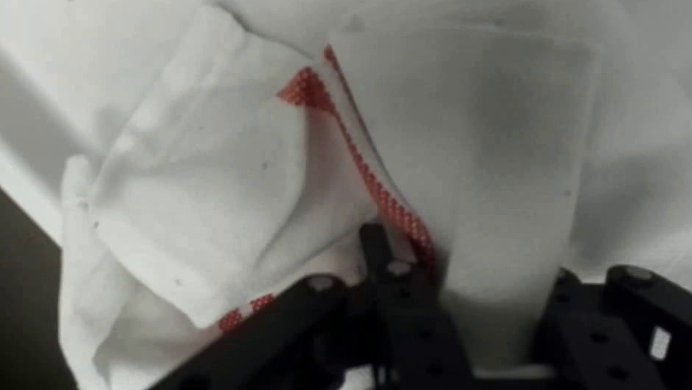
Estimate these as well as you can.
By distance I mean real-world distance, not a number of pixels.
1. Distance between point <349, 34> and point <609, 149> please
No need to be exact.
roughly 77 millimetres
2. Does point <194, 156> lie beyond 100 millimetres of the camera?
yes
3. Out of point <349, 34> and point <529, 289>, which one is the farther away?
point <349, 34>
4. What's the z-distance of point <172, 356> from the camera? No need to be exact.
roughly 161 millimetres
